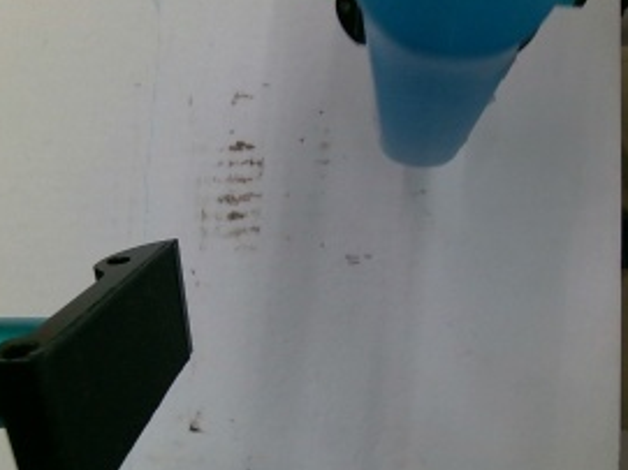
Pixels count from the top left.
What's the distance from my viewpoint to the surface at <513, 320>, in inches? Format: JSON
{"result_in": 11.3}
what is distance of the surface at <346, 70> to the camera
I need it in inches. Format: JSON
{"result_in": 12.7}
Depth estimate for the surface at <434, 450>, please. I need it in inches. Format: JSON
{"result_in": 11.3}
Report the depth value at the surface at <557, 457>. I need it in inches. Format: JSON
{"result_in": 10.8}
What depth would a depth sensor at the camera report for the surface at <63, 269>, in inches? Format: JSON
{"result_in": 13.6}
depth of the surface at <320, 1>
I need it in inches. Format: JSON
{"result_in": 13.0}
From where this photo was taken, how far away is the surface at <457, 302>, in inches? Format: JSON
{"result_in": 11.6}
